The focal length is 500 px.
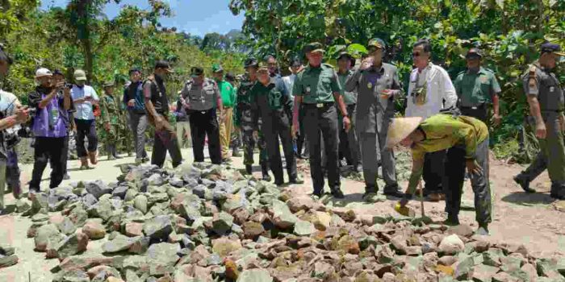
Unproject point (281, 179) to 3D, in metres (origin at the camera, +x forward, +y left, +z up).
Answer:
(7.14, 0.02, -0.55)

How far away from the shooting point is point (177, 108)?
12.2 m

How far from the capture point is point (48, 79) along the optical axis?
20.3 ft

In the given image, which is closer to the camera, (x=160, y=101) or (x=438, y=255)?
(x=438, y=255)

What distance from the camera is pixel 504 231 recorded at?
5117mm

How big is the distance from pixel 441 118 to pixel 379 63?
1762 mm

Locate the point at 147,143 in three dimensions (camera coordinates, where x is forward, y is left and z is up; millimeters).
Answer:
(14539, 3940, -82)

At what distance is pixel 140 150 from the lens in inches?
341

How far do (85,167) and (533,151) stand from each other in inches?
308

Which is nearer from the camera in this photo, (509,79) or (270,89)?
(270,89)

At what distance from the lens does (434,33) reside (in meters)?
10.6

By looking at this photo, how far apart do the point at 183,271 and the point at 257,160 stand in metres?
5.84

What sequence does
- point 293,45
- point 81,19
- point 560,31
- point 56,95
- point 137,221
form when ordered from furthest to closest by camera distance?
point 81,19
point 293,45
point 560,31
point 56,95
point 137,221

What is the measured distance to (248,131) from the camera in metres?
7.87

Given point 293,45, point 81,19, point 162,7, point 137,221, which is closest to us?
point 137,221

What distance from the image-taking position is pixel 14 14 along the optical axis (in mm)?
10719

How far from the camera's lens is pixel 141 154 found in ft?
28.5

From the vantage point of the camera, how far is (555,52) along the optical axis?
6.04 m

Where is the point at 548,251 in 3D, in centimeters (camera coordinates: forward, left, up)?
(445, -237, -99)

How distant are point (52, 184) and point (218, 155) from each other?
249 centimetres

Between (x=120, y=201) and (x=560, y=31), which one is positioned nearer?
(x=120, y=201)

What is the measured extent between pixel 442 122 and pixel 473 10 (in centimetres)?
713

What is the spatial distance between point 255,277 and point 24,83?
1220 cm
